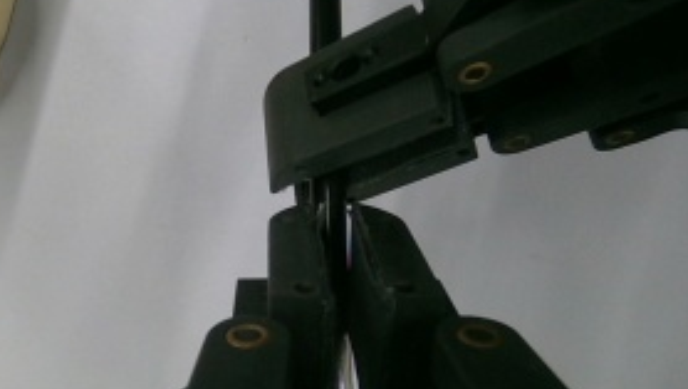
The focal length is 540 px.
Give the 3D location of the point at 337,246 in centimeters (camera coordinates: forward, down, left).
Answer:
(9.7, 0.9, 0.1)

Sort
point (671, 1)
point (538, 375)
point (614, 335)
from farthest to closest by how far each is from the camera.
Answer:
point (614, 335), point (671, 1), point (538, 375)

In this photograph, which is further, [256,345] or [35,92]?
[35,92]

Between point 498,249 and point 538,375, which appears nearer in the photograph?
point 538,375

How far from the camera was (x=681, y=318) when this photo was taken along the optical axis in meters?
0.198

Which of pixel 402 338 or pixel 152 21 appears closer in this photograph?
pixel 402 338

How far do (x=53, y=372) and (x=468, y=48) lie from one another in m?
0.203

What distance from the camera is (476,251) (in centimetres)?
20.1

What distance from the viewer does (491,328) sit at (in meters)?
0.075

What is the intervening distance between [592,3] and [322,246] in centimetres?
5.5

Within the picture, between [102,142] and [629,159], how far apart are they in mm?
196

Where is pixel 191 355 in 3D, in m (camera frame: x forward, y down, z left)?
(0.202, 0.063, 0.060)

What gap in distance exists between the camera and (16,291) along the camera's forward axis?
0.206 meters

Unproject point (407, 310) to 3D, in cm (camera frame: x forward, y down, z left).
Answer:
(7.6, 1.6, -0.9)

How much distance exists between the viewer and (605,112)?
0.115 m

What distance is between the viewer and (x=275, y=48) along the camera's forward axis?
0.675 feet

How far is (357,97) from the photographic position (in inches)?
3.44

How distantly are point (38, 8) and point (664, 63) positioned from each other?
217 millimetres

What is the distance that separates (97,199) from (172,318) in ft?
0.185

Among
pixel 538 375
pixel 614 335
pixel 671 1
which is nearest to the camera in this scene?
pixel 538 375

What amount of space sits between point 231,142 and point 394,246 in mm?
129

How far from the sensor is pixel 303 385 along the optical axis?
0.249ft

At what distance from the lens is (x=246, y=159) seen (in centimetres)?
20.5
